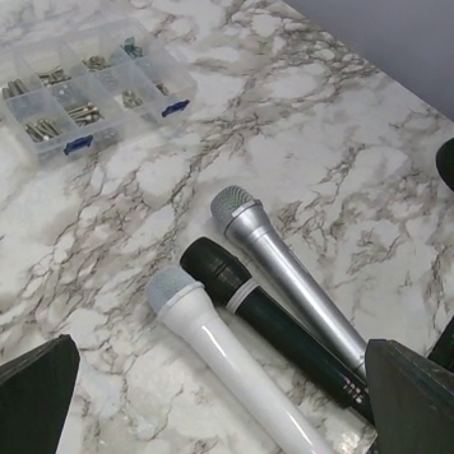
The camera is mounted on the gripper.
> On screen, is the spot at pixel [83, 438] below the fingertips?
Yes.
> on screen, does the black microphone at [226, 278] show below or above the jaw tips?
In the image, the black microphone at [226, 278] is above the jaw tips.
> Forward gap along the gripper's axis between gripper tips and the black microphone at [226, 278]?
The black microphone at [226, 278] is 21.2 cm ahead.
